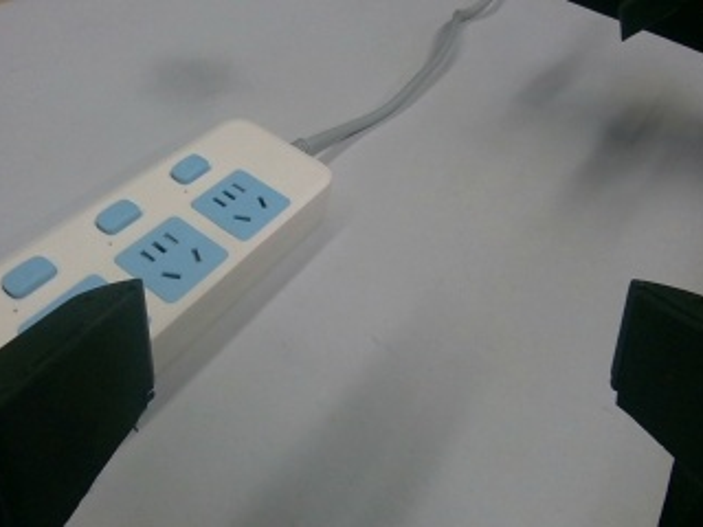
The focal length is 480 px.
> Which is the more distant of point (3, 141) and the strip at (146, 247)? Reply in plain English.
Of the pair point (3, 141) and the strip at (146, 247), the one farther out is point (3, 141).
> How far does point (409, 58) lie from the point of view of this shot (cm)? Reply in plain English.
Point (409, 58) has a depth from the camera of 38cm.
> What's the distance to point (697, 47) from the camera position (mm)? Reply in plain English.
Point (697, 47) sits 497mm from the camera.
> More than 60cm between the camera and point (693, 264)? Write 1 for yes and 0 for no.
0
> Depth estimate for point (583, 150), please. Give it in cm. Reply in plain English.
In camera coordinates, point (583, 150) has a depth of 34cm.
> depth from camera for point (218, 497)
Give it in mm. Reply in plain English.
Point (218, 497) appears at a camera distance of 172mm.
